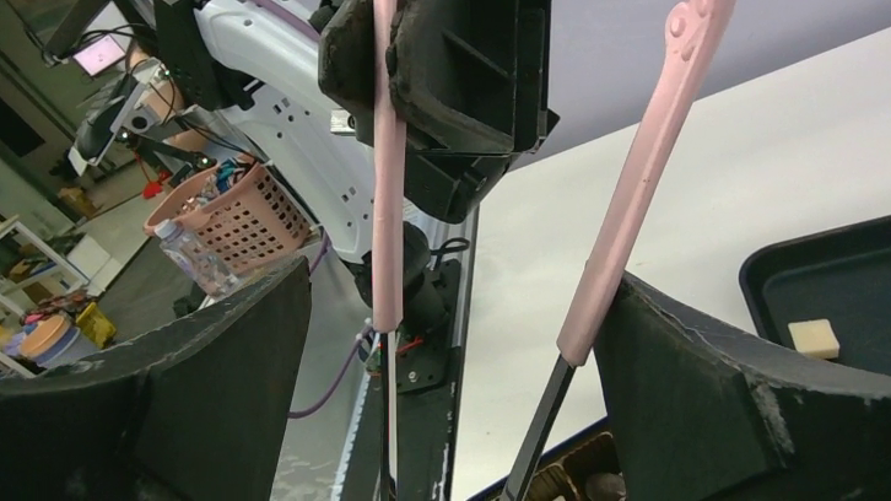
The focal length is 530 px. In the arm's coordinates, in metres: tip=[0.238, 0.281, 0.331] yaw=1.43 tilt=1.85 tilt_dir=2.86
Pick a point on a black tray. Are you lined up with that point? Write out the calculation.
Black tray: at (878, 274)
Going straight down, the gripper lands at: (445, 267)
Error right in the picture ≈ 0.230 m
Error up in the picture ≈ 0.211 m
Picture right, in the arm's axes = (cos(yaw), sin(yaw)) = (cos(1.43), sin(1.43)) = (0.140, 0.990)
Picture up, in the arm's axes = (-sin(yaw), cos(yaw)) = (-0.990, 0.140)
Move = error right * picture right + error up * picture up = 0.230 * (0.140, 0.990) + 0.211 * (-0.990, 0.140) = (-0.177, 0.257) m
Target = tip + move = (0.238, 0.281) + (-0.177, 0.257) = (0.061, 0.538) m
Distance to move = sqrt((-0.177)^2 + 0.257^2) = 0.312 m
Lined up (within 0.02 m)? 0.312 >= 0.02, so no
